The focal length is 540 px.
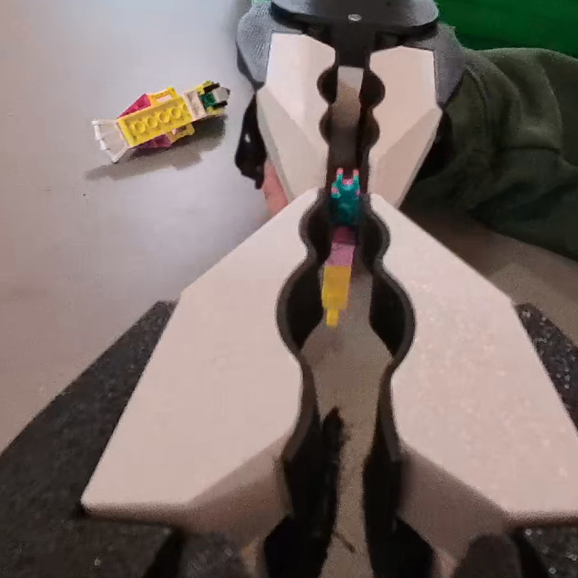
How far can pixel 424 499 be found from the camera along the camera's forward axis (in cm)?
7.1

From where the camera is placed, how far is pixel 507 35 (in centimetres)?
43.3

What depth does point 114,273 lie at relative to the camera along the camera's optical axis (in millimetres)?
247

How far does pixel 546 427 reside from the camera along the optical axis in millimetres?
71

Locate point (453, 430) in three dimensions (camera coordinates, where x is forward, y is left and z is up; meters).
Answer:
(0.072, -0.023, -0.019)

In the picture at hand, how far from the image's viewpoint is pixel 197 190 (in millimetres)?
298

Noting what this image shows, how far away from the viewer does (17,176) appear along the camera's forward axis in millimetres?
276

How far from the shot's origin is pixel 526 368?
0.08 m

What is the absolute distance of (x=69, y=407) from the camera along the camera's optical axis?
0.08 meters

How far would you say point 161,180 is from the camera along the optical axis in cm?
29.7
